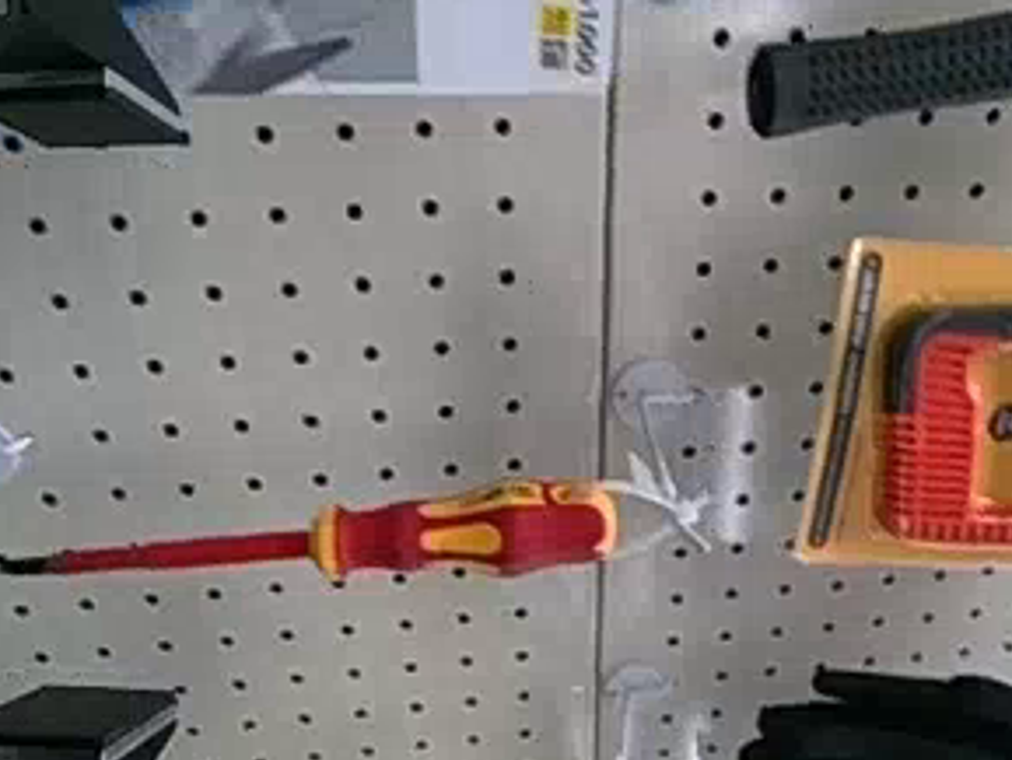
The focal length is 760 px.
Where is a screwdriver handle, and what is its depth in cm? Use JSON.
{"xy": [520, 527], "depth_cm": 24.7}
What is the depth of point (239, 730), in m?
0.400
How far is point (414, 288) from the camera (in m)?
0.308
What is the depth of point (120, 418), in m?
0.316
